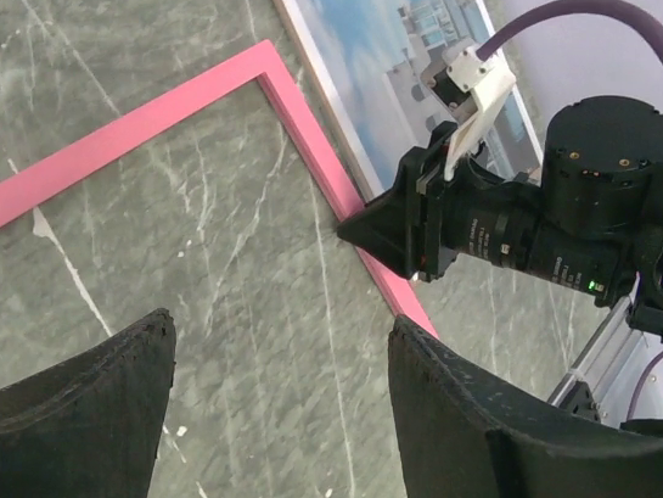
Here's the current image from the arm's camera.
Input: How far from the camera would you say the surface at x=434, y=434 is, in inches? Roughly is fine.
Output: I'd estimate 4 in.
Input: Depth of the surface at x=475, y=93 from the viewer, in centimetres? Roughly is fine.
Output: The depth is 31 cm.
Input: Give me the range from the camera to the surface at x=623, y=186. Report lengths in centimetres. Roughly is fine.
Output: Maybe 27 cm.
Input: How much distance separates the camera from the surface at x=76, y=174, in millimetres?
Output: Maybe 326 mm.
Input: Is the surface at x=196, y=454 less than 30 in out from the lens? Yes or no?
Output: Yes
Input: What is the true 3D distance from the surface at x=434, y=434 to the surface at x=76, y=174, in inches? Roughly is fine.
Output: approx 12 in
